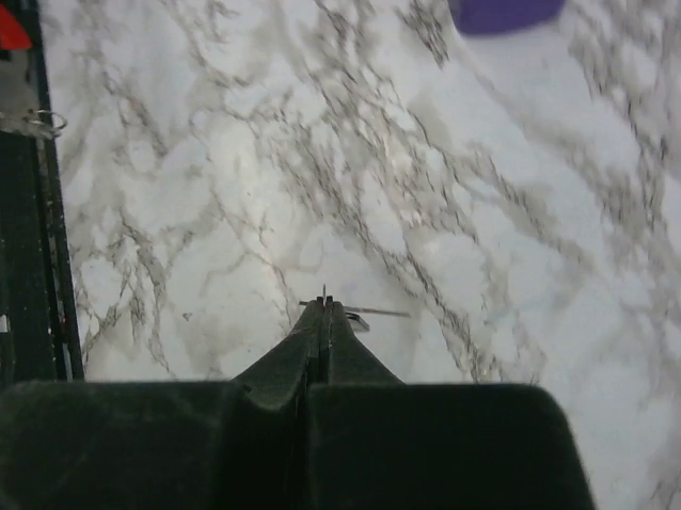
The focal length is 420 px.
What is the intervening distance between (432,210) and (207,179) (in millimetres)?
200

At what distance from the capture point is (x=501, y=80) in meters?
0.338

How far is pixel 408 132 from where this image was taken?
1.136ft

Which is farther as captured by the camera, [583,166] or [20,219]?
[20,219]

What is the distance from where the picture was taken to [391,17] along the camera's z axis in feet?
1.212

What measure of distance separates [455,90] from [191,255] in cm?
26.4

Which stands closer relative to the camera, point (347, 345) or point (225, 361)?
point (347, 345)

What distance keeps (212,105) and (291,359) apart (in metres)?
0.355

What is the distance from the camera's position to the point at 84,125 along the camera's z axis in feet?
1.371

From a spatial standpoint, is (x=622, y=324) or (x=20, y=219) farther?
(x=20, y=219)

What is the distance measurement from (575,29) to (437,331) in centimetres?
26.7

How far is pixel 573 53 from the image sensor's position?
1.083 ft

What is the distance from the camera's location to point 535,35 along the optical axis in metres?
0.339

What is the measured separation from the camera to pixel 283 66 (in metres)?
0.383

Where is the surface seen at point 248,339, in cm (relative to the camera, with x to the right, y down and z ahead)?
(-7.5, 6.9, 34.2)

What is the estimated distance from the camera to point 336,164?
0.354 m

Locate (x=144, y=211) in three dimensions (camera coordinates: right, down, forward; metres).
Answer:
(-0.180, -0.040, 0.385)

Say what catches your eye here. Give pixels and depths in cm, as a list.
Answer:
- thin silvery key (375,311): 32.5 cm
